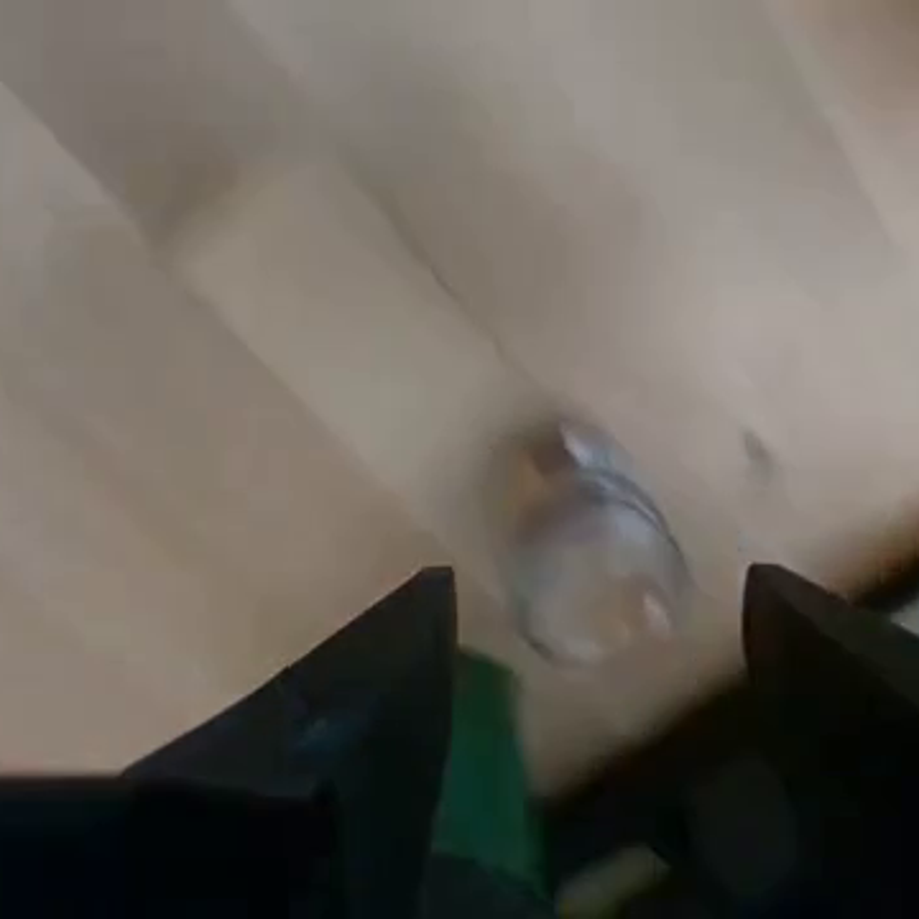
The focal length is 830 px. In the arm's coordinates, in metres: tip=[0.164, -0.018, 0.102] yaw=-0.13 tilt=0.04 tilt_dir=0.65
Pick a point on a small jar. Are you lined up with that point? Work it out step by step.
Small jar: pixel (585, 542)
Where the gripper would land: (560, 388)
Offset right in the image ≈ 0.004 m
Offset up in the image ≈ -0.024 m
Image right, in the arm's axes = (cos(yaw), sin(yaw)) = (cos(-0.13), sin(-0.13)) = (0.992, -0.130)
Image up, in the arm's axes = (-sin(yaw), cos(yaw)) = (0.130, 0.992)
Move = offset right × image right + offset up × image up = 0.004 × (0.992, -0.130) + (-0.024) × (0.130, 0.992) = (0.001, -0.024) m
New position = tip + move = (0.164, -0.018) + (0.001, -0.024) = (0.165, -0.042) m
Length of the move = √(0.001² + (-0.024)²) = 0.024 m
Lined up (within 0.02 m)? 0.024 ≥ 0.02, so no
